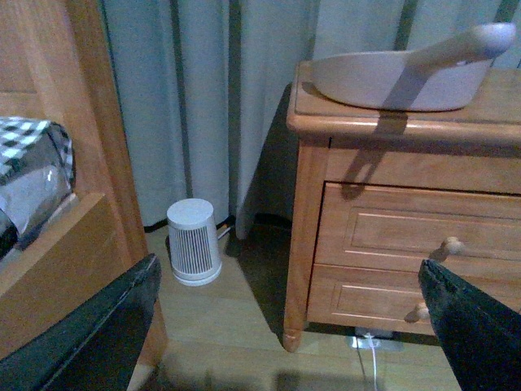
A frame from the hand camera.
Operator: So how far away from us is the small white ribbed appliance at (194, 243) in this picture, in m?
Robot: The depth is 0.781 m.
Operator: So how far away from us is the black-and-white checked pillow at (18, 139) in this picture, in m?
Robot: The depth is 0.334 m.
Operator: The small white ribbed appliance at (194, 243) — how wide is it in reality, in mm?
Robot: That'd be about 121 mm.
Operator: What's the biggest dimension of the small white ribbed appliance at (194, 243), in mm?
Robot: 223 mm, roughly.
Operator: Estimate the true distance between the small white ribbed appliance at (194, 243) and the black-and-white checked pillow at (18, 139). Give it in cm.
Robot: My estimate is 48.6 cm.
